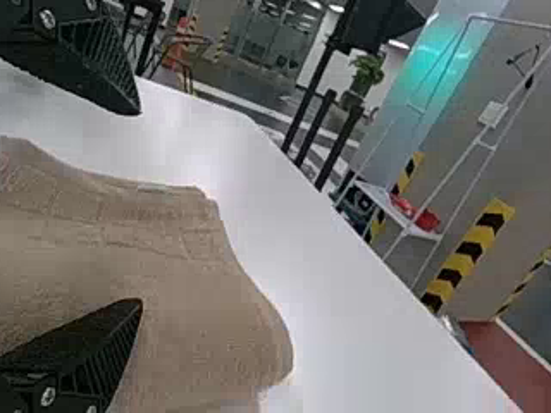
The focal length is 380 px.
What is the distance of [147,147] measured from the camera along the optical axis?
1.675ft

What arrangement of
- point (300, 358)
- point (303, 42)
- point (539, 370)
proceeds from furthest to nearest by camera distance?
1. point (303, 42)
2. point (539, 370)
3. point (300, 358)

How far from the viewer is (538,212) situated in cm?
203.4

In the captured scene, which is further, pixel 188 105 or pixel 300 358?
pixel 188 105

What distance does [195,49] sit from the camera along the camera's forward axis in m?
5.598

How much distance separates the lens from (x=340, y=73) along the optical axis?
7.330 meters

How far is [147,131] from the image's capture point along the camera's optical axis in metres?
0.563

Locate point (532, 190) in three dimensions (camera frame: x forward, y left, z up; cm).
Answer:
(190.1, -135.0, 8.6)

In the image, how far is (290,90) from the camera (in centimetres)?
715.6

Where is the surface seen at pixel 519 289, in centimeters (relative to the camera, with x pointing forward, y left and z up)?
(246.2, -165.0, -56.6)

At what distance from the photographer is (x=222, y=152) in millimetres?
630

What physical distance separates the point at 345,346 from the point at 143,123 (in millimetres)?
454

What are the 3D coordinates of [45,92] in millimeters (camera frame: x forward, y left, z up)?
(527, 320, 160)

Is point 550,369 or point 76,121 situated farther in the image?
point 550,369

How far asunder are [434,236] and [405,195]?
477 mm

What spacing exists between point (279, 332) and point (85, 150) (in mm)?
329

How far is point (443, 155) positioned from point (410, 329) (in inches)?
83.84

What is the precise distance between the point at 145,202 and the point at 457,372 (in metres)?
0.322

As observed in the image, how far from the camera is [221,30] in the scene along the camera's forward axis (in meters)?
6.345

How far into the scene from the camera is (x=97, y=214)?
25.7cm

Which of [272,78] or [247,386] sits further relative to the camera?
[272,78]

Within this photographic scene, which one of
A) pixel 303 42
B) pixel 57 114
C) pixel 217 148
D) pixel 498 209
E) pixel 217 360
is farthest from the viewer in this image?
pixel 303 42

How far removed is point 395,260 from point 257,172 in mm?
1979
